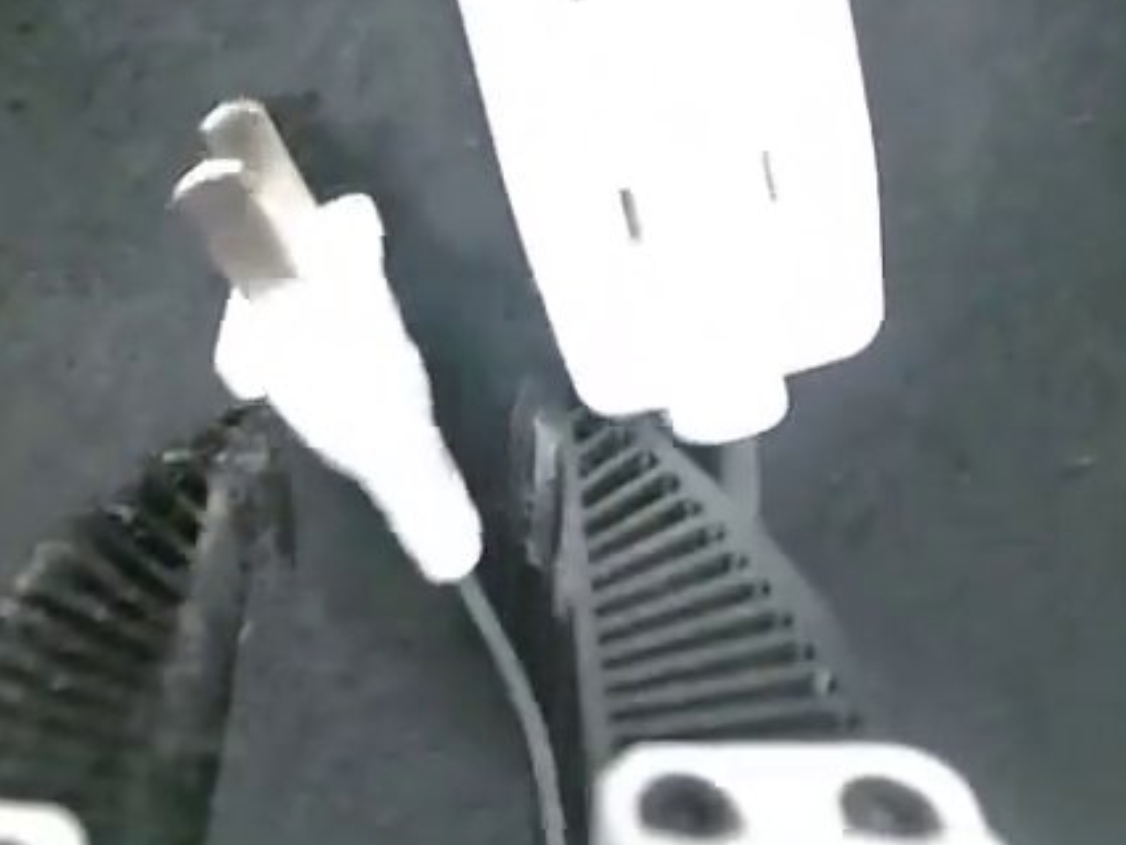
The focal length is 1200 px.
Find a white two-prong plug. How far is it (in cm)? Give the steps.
Location: (316, 343)
Opposite edges: (223, 380), (401, 322)
Apparent size = √((401 − 223)² + (380 − 322)²) = 187 px
Physical size ≈ 1.8 cm
Depth = focal length × physical size ÷ apparent size = 1200 × 1.8 ÷ 187 = 11.6 cm
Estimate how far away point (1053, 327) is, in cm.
13.1
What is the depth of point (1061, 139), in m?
0.12
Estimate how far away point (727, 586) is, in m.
0.10
